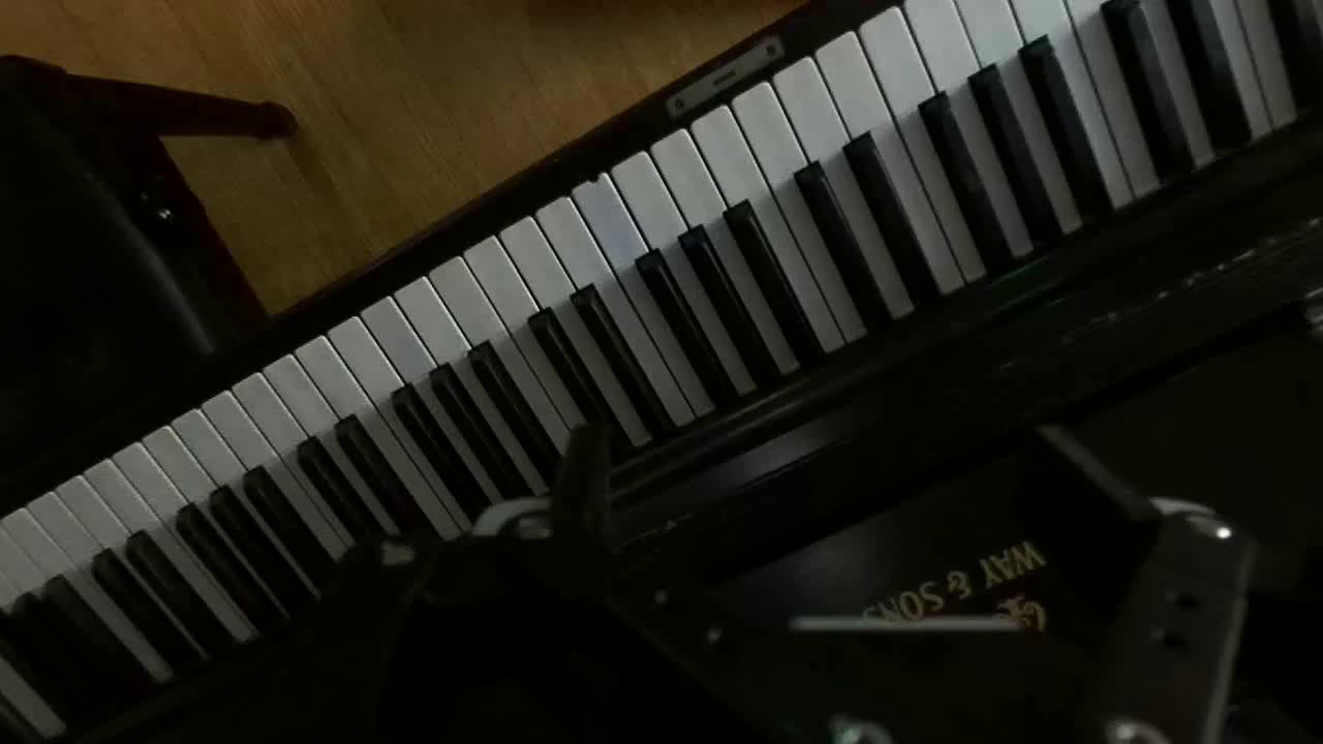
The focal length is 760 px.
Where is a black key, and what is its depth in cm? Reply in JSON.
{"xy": [814, 187], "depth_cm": 39.2}
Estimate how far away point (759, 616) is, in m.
0.406
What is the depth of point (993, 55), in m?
0.375
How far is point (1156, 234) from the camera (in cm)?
37.3
